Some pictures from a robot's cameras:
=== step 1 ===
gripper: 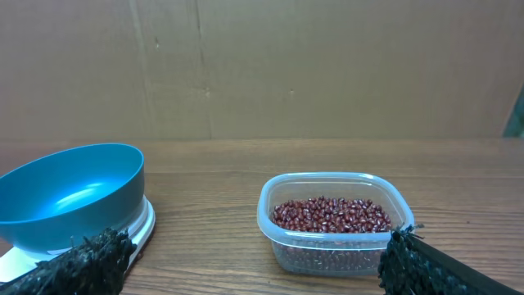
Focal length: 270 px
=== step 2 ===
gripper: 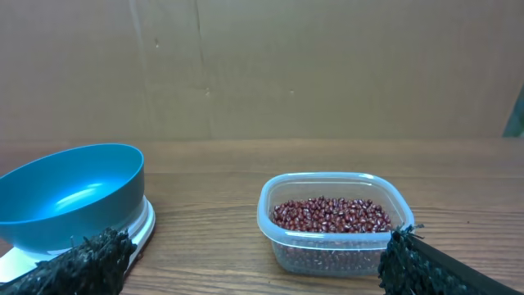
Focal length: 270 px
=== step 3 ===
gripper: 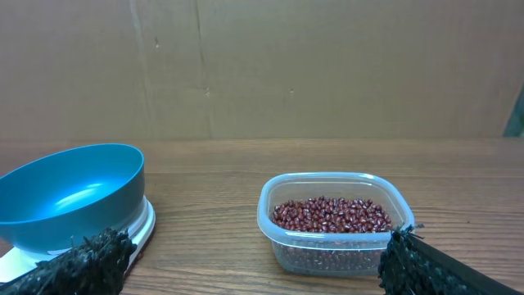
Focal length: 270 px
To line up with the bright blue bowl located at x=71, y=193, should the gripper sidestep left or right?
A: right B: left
B
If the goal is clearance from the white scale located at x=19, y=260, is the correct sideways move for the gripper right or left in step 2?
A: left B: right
B
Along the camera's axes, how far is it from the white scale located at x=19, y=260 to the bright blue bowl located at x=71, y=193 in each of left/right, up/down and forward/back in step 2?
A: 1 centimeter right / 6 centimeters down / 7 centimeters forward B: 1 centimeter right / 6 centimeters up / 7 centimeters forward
B
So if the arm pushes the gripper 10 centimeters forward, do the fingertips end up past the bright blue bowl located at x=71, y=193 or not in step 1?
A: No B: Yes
A
